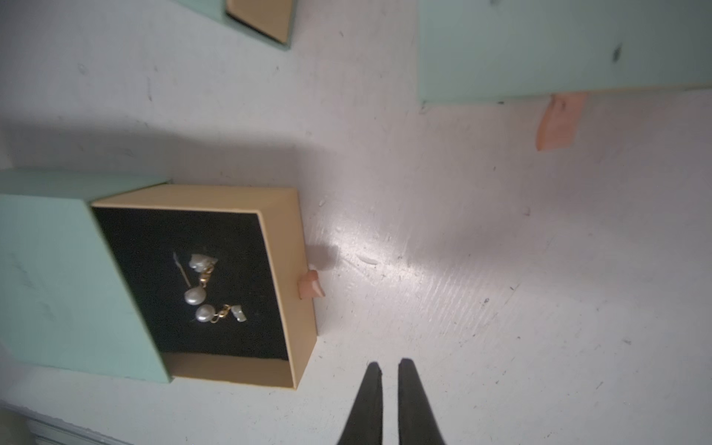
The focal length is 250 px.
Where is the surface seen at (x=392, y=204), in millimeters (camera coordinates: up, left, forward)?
(10, -13, 114)

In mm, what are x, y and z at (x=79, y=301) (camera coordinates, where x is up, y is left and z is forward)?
(-31, 133, 116)

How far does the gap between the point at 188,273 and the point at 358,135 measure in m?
0.11

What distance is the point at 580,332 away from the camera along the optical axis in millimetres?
128

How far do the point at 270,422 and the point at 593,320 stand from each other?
0.22 meters

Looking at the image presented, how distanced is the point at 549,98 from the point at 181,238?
0.17 meters

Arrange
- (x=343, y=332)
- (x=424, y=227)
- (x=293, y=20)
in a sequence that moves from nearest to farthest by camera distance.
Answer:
(x=293, y=20)
(x=424, y=227)
(x=343, y=332)

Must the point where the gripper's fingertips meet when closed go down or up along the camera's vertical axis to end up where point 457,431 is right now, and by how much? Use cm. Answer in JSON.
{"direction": "down", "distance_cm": 7.6}

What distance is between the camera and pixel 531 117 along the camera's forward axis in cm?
9.5

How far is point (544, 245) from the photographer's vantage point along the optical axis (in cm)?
11.3

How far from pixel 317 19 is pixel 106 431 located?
354mm

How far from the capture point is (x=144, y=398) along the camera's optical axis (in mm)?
200

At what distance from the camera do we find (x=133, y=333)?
0.394 ft

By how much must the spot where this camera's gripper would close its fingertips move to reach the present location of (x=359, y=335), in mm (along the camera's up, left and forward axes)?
(-7, 8, 51)

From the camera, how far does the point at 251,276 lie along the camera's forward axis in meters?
0.13

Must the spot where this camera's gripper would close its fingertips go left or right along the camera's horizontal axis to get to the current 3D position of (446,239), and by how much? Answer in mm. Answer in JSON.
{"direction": "right", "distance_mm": 34}

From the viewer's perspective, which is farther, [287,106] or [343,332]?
[343,332]

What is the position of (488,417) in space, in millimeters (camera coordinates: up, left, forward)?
(-112, -79, 158)

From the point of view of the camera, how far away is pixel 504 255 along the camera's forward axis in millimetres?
117

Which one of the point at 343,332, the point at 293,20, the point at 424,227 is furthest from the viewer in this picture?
the point at 343,332

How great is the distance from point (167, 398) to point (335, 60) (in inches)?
10.07

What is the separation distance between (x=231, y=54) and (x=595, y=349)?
0.708ft

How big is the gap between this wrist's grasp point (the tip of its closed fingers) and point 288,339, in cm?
4.2

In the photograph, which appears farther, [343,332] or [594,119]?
[343,332]

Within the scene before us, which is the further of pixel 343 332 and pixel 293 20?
pixel 343 332

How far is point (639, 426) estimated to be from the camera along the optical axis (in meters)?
0.15

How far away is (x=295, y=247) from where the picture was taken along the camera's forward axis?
0.385 feet
